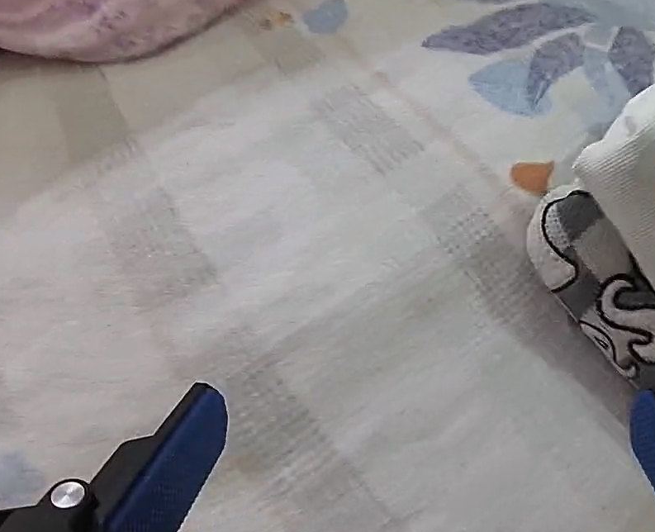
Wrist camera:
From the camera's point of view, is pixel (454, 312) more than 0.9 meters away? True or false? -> false
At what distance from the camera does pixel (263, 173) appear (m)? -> Estimated at 0.458 meters.
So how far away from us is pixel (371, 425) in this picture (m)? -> Its depth is about 0.356 meters.
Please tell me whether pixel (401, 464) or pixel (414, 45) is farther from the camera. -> The more distant is pixel (414, 45).
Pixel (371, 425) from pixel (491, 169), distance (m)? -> Looks like 0.257 meters.
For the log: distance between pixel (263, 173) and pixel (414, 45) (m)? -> About 0.236 meters, straight-line.
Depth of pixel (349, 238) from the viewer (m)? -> The depth is 0.424 meters.
